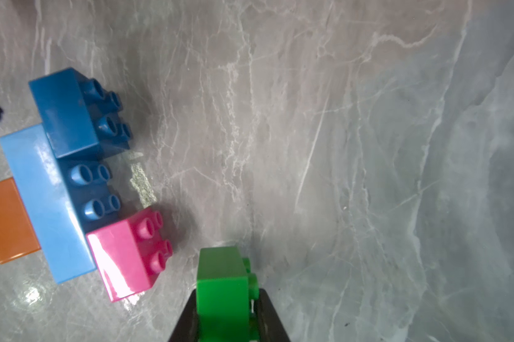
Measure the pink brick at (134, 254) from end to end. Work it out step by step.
Actual size: about 3.2 cm
Edge pixels: (121, 220), (148, 289)
Size in the image = sqrt((148 - 121)^2 + (289 - 220)^2) = 74 px
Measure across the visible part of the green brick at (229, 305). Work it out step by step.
Actual size: about 2.0 cm
Edge pixels: (197, 307), (250, 305)
Size in the image = sqrt((250 - 197)^2 + (307 - 305)^2) = 53 px
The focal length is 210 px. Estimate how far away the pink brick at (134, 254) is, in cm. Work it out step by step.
Depth = focal length * actual size / size in the image = 210 * 3.2 / 74 = 9.1 cm
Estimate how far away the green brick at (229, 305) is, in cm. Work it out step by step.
Depth = focal length * actual size / size in the image = 210 * 2.0 / 53 = 7.9 cm
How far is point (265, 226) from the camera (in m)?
0.128
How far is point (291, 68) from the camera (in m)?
0.123
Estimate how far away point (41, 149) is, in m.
0.090
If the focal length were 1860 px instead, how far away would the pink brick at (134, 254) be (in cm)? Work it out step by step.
Depth = focal length * actual size / size in the image = 1860 * 3.2 / 74 = 80.4 cm
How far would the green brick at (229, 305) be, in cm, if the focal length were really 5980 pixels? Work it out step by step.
Depth = focal length * actual size / size in the image = 5980 * 2.0 / 53 = 225.7 cm
